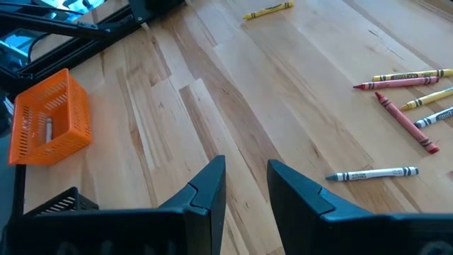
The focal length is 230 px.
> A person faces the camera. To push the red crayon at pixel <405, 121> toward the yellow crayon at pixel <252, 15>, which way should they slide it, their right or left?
right
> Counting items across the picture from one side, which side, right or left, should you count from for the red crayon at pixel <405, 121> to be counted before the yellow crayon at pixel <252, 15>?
right
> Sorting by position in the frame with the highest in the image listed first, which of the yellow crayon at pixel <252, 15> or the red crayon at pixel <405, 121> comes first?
the yellow crayon
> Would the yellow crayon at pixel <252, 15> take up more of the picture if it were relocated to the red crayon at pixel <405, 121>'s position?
yes
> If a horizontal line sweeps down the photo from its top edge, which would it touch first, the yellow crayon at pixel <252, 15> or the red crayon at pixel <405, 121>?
the yellow crayon
